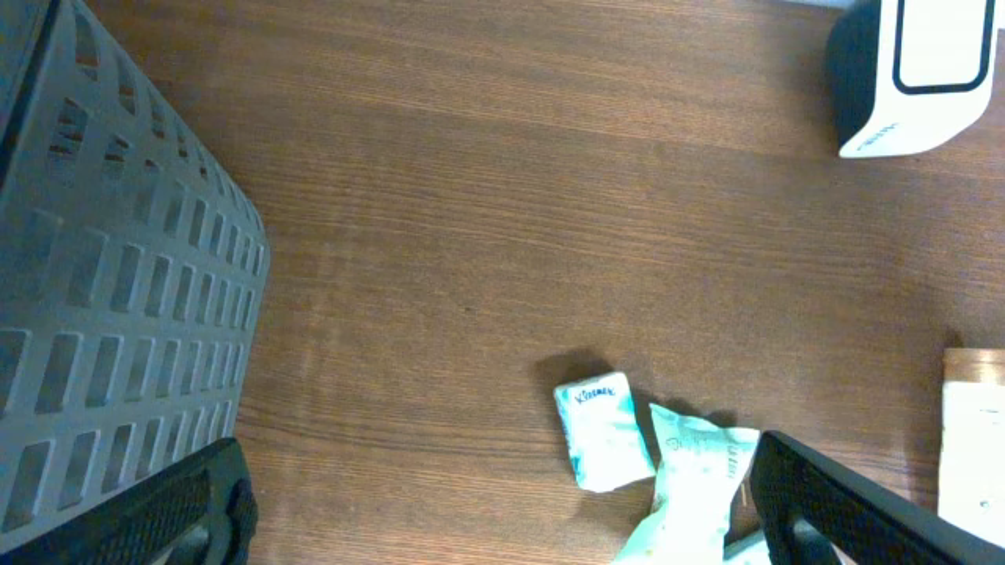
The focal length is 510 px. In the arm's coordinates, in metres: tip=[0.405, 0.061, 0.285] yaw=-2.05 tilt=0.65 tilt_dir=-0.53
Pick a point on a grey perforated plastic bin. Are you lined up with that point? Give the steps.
Grey perforated plastic bin: pixel (134, 248)
Going straight down, the gripper lands at: (486, 402)
Error right in the picture ≈ -0.153 m
Error up in the picture ≈ 0.068 m
Picture right, in the arm's axes = (cos(yaw), sin(yaw)) = (cos(-2.05), sin(-2.05)) = (-0.461, -0.887)
Picture up, in the arm's axes = (-sin(yaw), cos(yaw)) = (0.887, -0.461)
Move = error right × picture right + error up × picture up = -0.153 × (-0.461, -0.887) + 0.068 × (0.887, -0.461) = (0.131, 0.104) m
Goal = tip + move = (0.405, 0.061) + (0.131, 0.104) = (0.536, 0.165) m
Distance to move = √(0.131² + 0.104²) = 0.167 m
Lined up (within 0.02 m)? 0.167 ≥ 0.02, so no
